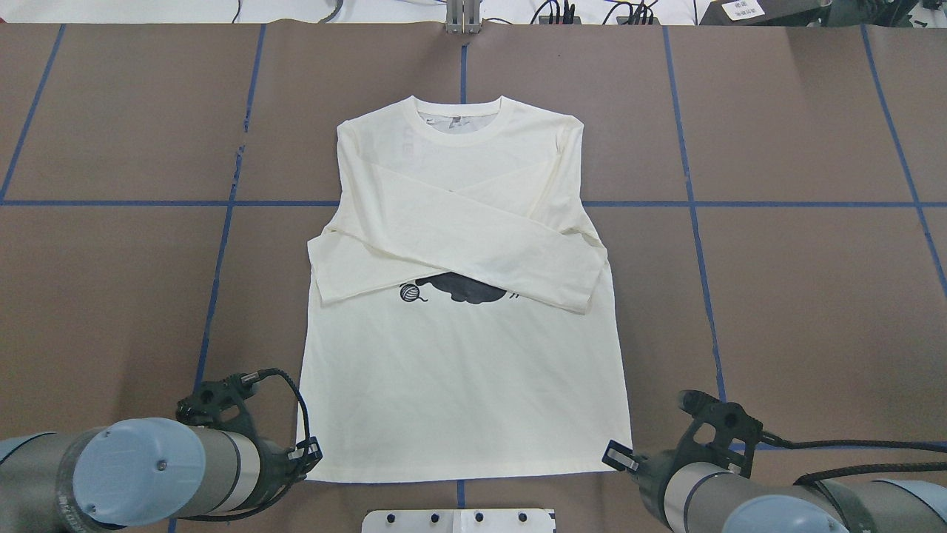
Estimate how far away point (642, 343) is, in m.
0.817
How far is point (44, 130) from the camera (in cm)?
93.6
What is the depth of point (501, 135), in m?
0.943
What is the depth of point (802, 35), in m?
1.039
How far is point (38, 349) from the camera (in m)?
0.797
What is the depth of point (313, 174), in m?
0.924
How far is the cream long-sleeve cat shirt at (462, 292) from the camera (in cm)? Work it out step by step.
Endpoints: (456, 105), (467, 479)
Real size ≈ 64.4 cm
Size in pixels = √((467 − 456)² + (479 − 105)²) = 374 px
Focal length ≈ 520 px
Distance from the camera = focal length × real size / size in pixels = 520 × 64.4 / 374 = 89.5 cm
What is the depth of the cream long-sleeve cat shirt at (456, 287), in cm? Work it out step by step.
Endpoints: (312, 291), (600, 283)
Real size ≈ 46.4 cm
Size in pixels = √((600 − 312)² + (291 − 283)²) = 288 px
Distance from the camera = focal length × real size / size in pixels = 520 × 46.4 / 288 = 83.8 cm
